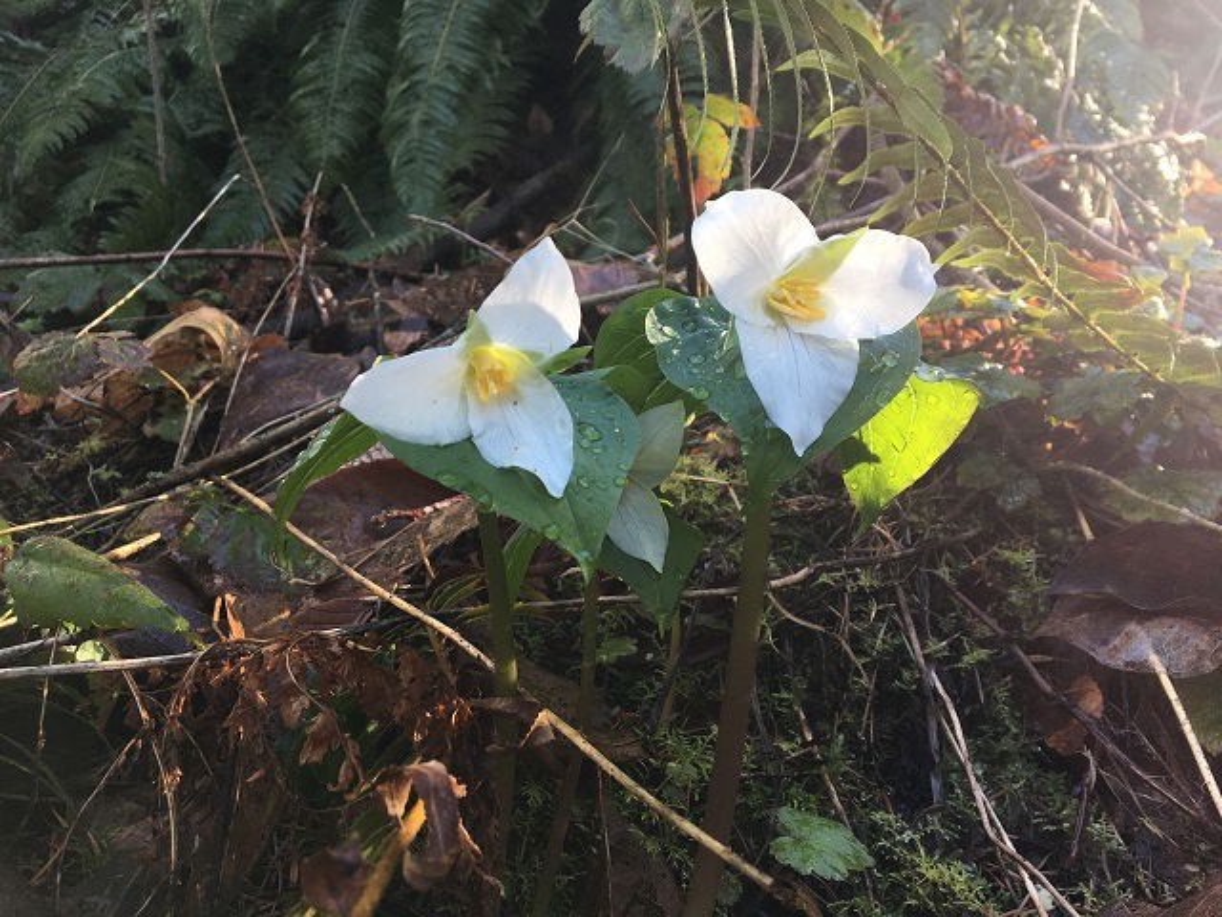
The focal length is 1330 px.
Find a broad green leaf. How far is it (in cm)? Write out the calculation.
Pixel: (739, 404)
Endpoints: (657, 358), (879, 409)
Size in the image = sqrt((879 - 657)^2 + (409 - 358)^2) = 228 px
True size ≈ 7.3 cm
Distance = focal length * true size / size in the image = 1330 * 7.3 / 228 = 42.6 cm
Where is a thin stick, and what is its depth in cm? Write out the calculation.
Pixel: (363, 579)
Endpoints: (214, 480), (493, 667)
Size in the image = sqrt((493 - 214)^2 + (667 - 480)^2) = 336 px
True size ≈ 12.2 cm
Distance = focal length * true size / size in the image = 1330 * 12.2 / 336 = 48.3 cm
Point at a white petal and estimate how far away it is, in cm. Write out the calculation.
Pixel: (749, 247)
Endpoints: (726, 308), (770, 191)
Size in the image = sqrt((770 - 726)^2 + (308 - 191)^2) = 125 px
True size ≈ 4.0 cm
Distance = focal length * true size / size in the image = 1330 * 4.0 / 125 = 42.6 cm
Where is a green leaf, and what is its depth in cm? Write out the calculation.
Pixel: (527, 491)
Endpoints: (396, 457), (631, 461)
Size in the image = sqrt((631 - 396)^2 + (461 - 457)^2) = 235 px
True size ≈ 7.2 cm
Distance = focal length * true size / size in the image = 1330 * 7.2 / 235 = 40.7 cm
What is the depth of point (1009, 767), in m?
0.572
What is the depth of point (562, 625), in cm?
60.5
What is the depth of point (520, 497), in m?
0.402
